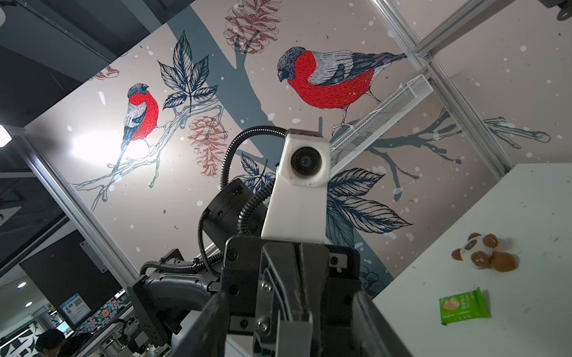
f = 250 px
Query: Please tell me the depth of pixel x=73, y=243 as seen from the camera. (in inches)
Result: Roughly 30.7 in
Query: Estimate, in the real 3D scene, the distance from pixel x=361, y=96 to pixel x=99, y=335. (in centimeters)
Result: Roughly 99.6 cm
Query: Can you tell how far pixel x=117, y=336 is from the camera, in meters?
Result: Roughly 0.803 m
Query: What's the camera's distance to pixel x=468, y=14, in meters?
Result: Roughly 0.527 m
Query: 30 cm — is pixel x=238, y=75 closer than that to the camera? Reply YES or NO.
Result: NO
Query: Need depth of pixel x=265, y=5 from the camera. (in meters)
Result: Roughly 0.728 m
